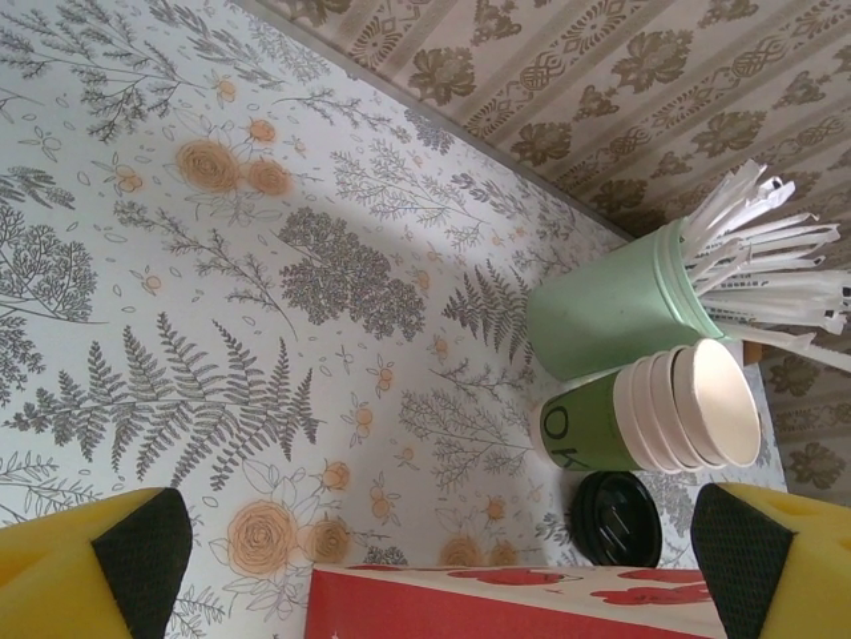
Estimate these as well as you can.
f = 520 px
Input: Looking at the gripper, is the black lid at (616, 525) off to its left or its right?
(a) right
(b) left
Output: a
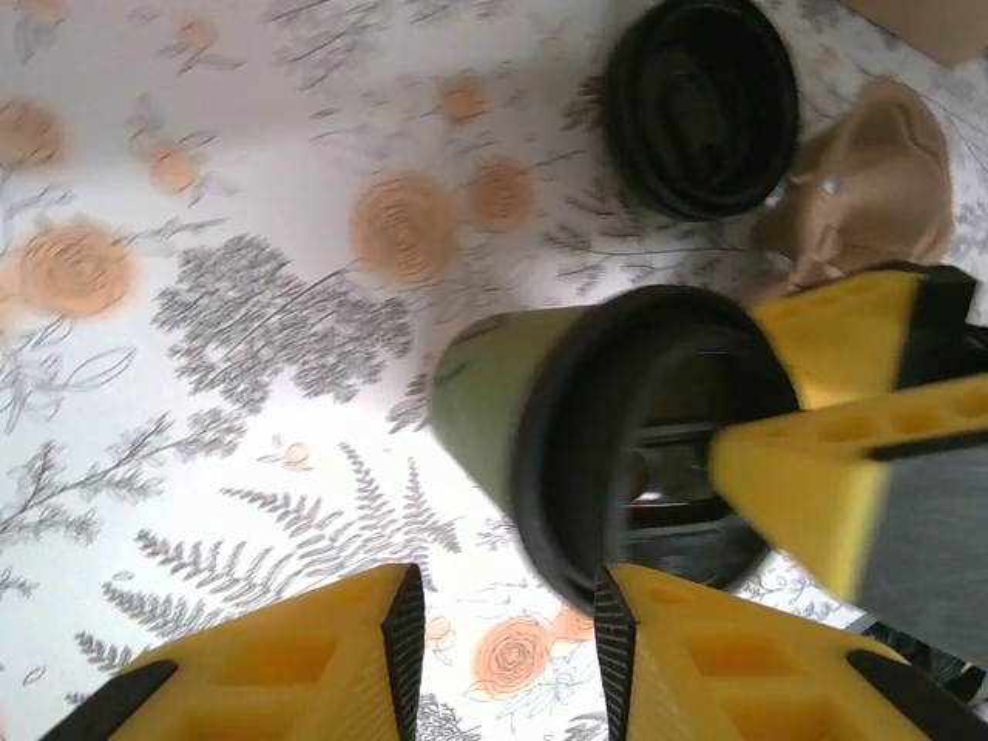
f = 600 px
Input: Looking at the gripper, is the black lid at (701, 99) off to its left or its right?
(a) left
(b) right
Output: b
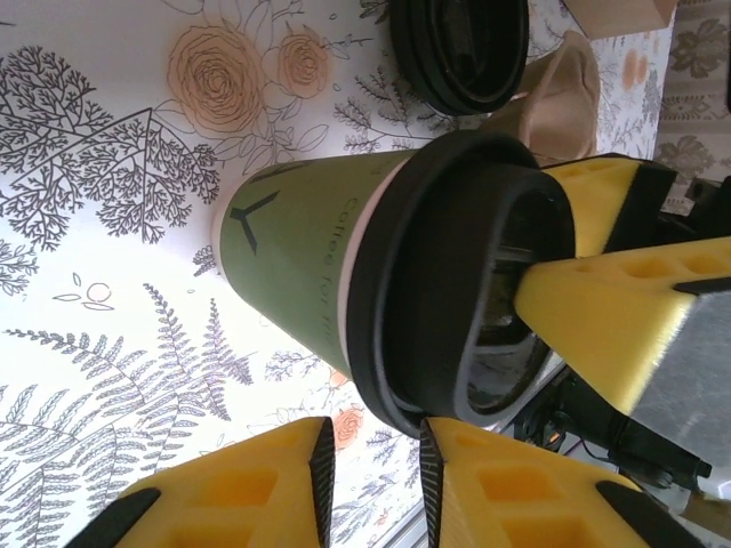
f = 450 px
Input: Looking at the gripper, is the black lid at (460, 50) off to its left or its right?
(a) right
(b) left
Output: a
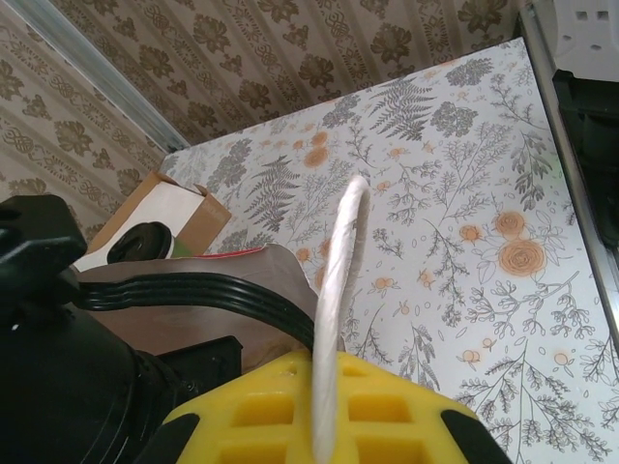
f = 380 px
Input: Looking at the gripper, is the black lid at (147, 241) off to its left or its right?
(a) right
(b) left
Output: b
